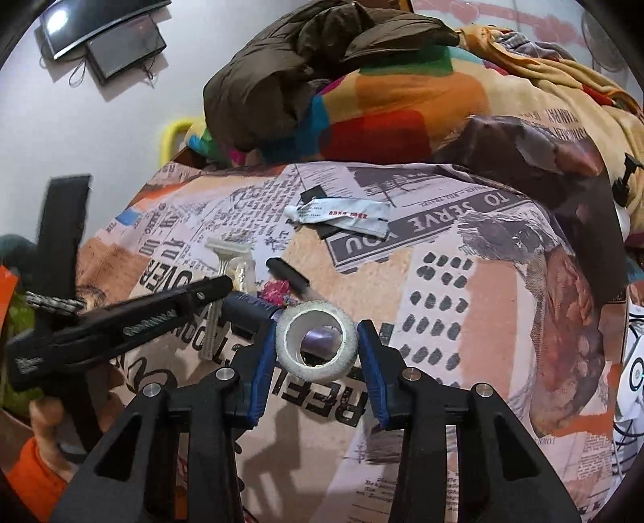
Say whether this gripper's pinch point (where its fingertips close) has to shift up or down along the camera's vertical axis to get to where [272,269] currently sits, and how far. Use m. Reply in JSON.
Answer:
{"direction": "up", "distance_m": 0.034}

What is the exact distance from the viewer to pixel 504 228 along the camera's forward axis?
0.161 meters

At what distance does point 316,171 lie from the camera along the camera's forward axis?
28.3 cm

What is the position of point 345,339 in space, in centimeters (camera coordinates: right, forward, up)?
(1.4, 10.7, -3.3)

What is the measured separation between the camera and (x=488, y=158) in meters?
0.221

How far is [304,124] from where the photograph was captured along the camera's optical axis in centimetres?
34.6

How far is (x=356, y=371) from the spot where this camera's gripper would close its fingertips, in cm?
4.0

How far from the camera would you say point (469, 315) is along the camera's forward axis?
13.7 centimetres

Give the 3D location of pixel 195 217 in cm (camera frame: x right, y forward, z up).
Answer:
(-17.3, 32.6, 7.2)

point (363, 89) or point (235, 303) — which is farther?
point (363, 89)

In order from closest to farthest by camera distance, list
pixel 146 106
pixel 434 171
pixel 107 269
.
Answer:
pixel 434 171
pixel 107 269
pixel 146 106

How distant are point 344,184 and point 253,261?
0.404ft

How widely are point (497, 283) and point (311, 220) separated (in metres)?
0.165

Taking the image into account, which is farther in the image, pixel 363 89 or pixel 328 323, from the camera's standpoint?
pixel 363 89

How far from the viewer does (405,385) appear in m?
0.068

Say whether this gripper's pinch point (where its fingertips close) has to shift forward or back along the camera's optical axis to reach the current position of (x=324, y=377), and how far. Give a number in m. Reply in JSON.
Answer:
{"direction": "back", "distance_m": 0.024}

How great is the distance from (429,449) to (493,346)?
0.114 meters

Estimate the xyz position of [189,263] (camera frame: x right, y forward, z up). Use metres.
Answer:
(-0.146, 0.263, 0.004)

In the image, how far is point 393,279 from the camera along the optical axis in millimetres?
172

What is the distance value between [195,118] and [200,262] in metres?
1.324

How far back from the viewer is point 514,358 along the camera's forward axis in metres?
0.109

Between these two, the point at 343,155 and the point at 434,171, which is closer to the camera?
the point at 434,171

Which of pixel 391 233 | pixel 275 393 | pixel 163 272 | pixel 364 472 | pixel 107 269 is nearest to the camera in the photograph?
pixel 364 472

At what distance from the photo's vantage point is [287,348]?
106 mm

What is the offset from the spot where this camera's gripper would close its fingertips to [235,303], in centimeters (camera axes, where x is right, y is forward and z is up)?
(-5.8, 4.2, 1.0)

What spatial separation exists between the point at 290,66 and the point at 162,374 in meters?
0.390

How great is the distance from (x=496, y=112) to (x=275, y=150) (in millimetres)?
363
